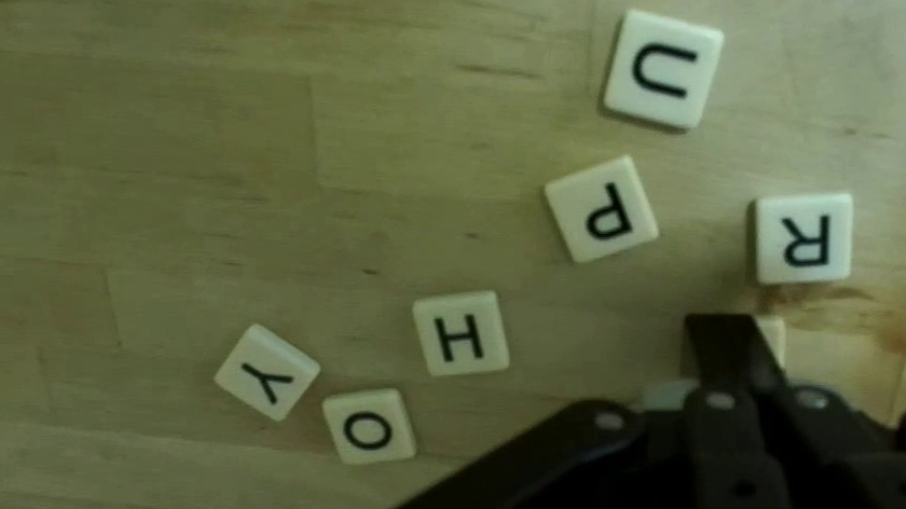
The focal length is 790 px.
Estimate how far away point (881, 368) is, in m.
0.176
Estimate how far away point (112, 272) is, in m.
0.181
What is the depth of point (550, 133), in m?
0.159
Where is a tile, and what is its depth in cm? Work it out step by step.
Position in the image: (664, 64)
Opposite edges: (649, 120), (676, 19)
Apparent size = √((676 - 649)² + (120 - 19)²) = 105 px
Physical size ≈ 1.9 cm
Depth = focal length × physical size / apparent size = 790 × 1.9 / 105 = 14.3 cm
